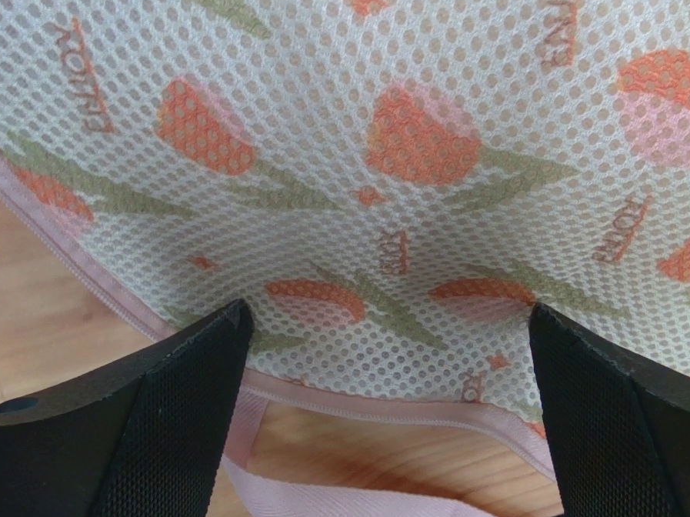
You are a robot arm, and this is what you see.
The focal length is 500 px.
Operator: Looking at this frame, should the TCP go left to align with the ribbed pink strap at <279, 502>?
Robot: yes
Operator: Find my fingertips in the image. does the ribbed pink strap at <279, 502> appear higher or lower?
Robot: The ribbed pink strap at <279, 502> is lower in the image.
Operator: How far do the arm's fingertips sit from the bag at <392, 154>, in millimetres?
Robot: The bag at <392, 154> is 50 millimetres away.
